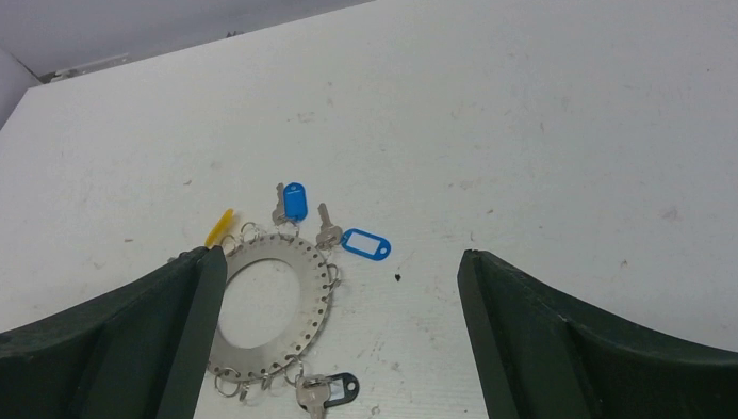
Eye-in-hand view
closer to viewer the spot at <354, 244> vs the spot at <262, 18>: the spot at <354, 244>
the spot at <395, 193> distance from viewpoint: 17 in
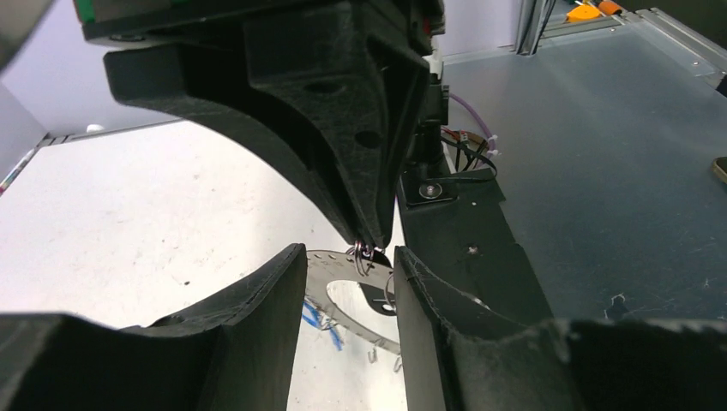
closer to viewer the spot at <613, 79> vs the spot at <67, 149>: the spot at <613, 79>
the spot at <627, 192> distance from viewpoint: 18 in
